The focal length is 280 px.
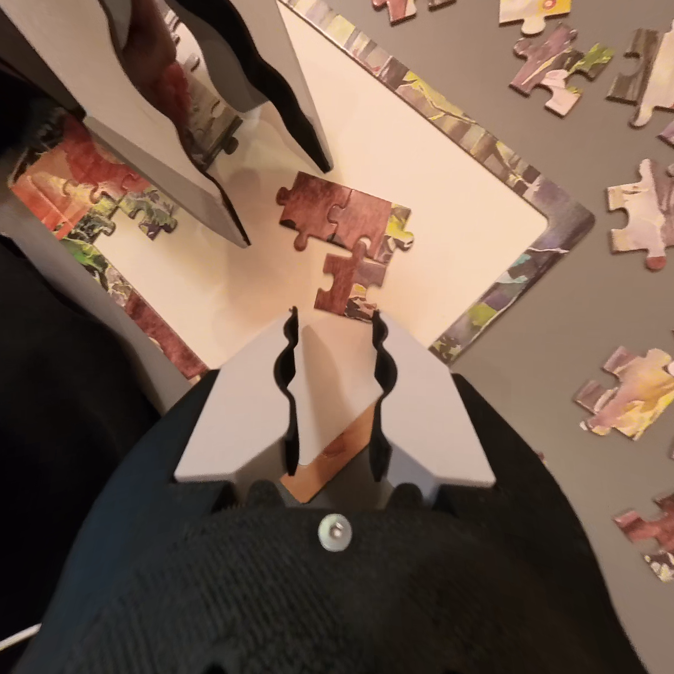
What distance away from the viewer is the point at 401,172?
0.15m

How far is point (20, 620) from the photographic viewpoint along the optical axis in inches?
4.38

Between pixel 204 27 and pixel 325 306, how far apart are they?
131mm

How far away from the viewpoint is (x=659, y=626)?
0.441ft

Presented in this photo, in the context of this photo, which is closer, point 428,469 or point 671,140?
point 428,469

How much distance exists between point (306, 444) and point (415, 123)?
18.8 cm

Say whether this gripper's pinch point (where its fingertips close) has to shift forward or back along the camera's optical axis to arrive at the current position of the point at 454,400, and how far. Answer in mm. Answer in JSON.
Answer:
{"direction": "back", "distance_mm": 71}

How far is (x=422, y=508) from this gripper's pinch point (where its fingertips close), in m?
0.11

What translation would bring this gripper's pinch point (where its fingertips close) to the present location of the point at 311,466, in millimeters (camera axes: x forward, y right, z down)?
(13, -15, 90)

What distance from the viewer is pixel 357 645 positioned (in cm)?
3.8

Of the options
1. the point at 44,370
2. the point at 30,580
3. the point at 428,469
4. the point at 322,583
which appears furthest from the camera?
the point at 44,370

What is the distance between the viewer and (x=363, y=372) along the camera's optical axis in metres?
0.16

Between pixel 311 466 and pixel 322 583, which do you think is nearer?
pixel 322 583

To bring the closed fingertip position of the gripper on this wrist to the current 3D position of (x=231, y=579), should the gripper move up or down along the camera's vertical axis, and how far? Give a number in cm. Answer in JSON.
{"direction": "down", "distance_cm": 5.2}

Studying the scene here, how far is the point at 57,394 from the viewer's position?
0.15m

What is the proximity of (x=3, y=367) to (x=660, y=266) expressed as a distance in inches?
12.92

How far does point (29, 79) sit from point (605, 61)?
23.1 centimetres

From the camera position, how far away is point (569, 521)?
5.6cm

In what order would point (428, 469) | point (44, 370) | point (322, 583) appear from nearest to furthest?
point (322, 583)
point (428, 469)
point (44, 370)

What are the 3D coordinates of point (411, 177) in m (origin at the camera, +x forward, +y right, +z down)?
(0.152, 0.040, -0.086)

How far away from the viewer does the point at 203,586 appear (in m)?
0.04

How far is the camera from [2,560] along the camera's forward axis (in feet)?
0.37

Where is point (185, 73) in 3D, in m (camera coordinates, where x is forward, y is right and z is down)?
(0.174, -0.094, -0.163)

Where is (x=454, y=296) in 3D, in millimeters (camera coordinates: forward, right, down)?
(149, 62, -22)

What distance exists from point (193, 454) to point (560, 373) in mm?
163

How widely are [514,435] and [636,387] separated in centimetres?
11.6

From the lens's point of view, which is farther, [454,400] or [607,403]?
[607,403]
